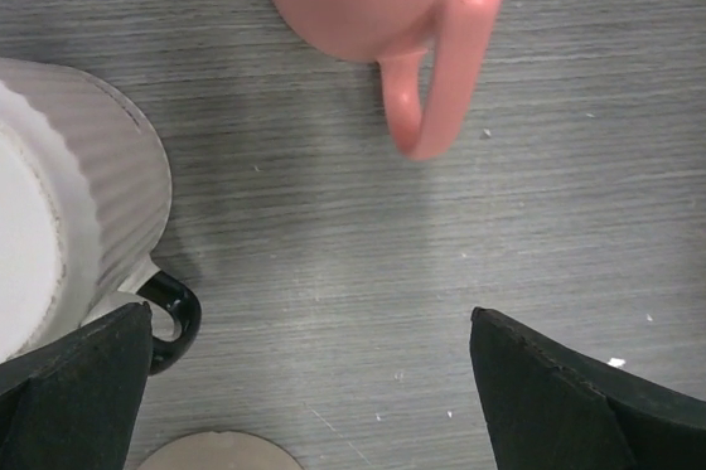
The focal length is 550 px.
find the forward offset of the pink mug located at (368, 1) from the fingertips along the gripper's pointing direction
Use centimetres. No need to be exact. Around 6 centimetres to go.
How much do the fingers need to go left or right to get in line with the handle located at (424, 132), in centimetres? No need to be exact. Best guess: 3 centimetres right.
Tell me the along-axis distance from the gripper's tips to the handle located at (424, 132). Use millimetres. Around 54 millimetres to go.
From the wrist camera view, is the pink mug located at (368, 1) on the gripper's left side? No
